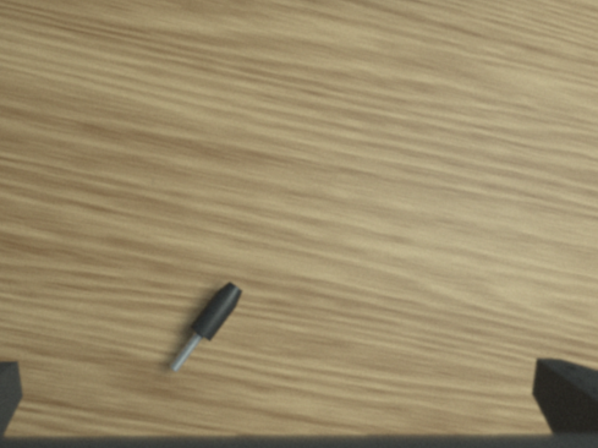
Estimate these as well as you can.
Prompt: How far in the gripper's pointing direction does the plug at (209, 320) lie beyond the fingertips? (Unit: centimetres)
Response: Still 11.7 cm.

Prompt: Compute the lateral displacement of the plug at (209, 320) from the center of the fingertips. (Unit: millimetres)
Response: Close to 27 mm left.

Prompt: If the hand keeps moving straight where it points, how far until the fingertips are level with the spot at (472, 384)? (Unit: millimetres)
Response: Roughly 134 mm.

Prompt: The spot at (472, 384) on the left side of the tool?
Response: no

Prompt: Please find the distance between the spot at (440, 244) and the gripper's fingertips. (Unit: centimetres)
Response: Around 17.4 cm to the spot at (440, 244).

